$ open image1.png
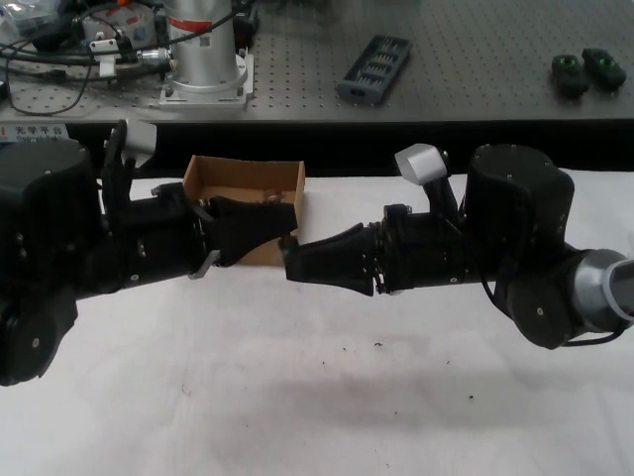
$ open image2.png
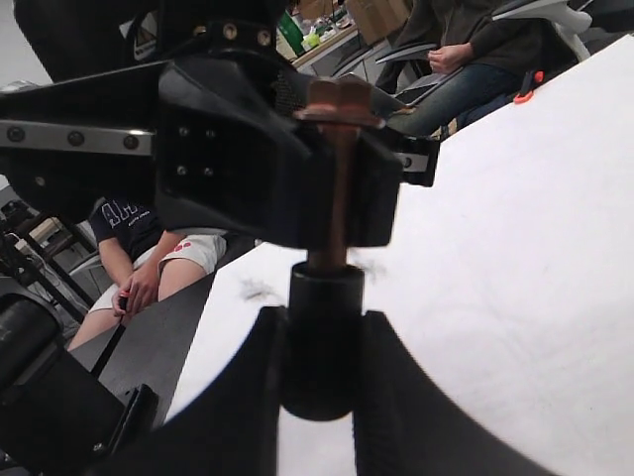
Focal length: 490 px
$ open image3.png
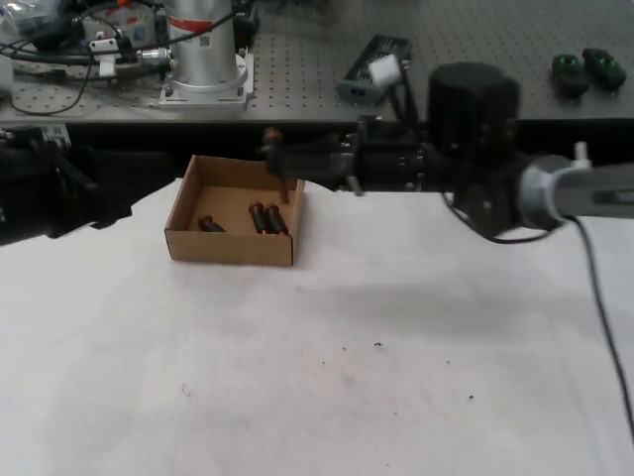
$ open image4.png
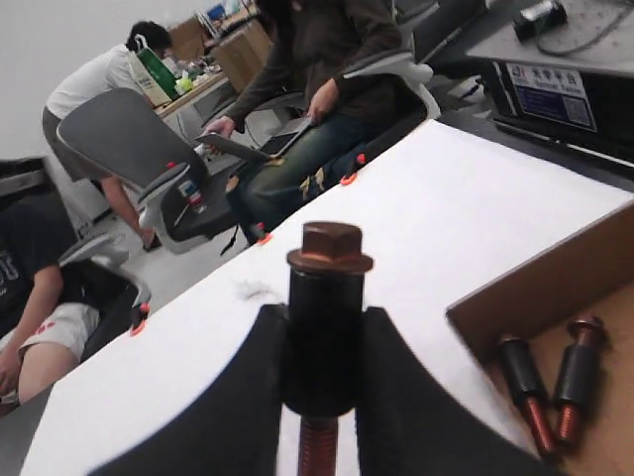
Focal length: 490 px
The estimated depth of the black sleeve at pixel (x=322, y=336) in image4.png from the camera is 106 mm.
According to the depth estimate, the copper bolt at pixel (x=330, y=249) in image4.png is 107 mm from the camera.
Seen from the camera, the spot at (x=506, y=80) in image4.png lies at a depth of 539 mm.
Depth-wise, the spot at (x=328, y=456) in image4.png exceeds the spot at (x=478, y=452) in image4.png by 49 mm.
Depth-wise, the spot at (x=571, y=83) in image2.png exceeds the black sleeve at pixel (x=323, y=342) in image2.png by 432 mm.
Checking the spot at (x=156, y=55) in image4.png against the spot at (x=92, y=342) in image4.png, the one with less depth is the spot at (x=92, y=342) in image4.png.
